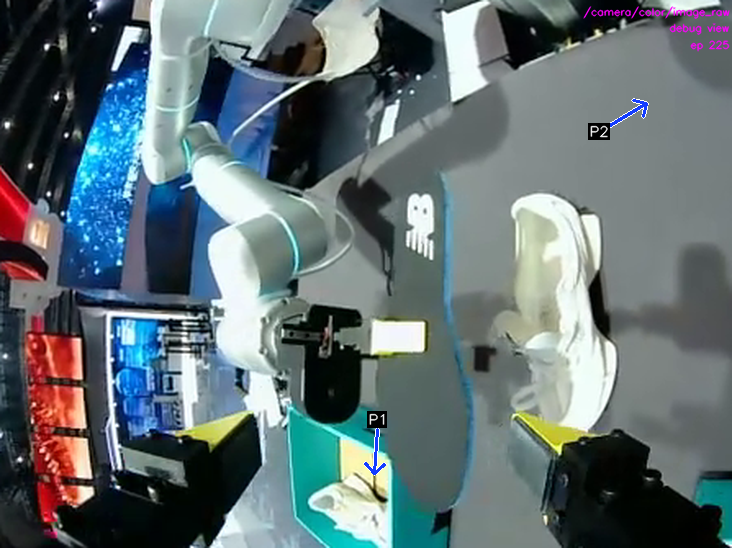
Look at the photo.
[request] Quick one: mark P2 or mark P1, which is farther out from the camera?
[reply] mark P1
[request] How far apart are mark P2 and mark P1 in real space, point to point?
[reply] 32.8 inches
